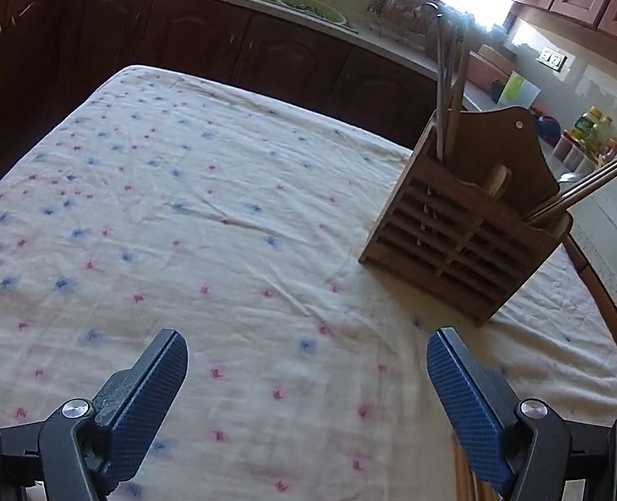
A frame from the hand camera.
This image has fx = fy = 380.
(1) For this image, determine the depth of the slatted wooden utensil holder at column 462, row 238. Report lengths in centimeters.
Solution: roughly 29.8 cm
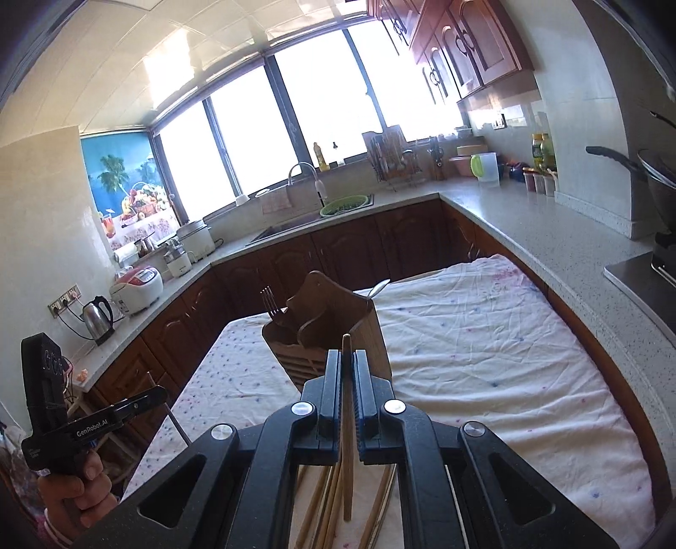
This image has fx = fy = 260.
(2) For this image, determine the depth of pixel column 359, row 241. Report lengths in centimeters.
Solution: roughly 136.7 cm
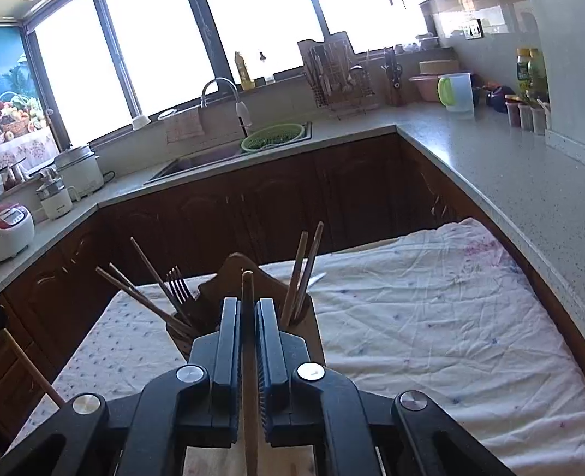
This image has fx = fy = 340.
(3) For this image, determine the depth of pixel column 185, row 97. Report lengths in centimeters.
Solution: roughly 191.7 cm
